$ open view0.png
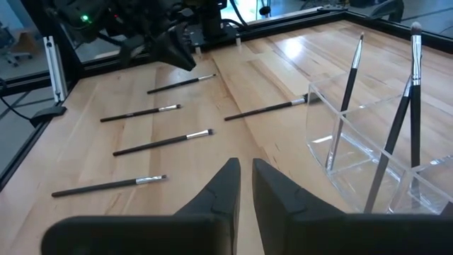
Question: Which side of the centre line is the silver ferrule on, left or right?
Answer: right

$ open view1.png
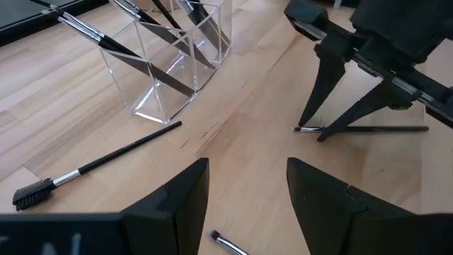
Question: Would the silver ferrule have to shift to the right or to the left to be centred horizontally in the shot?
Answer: right

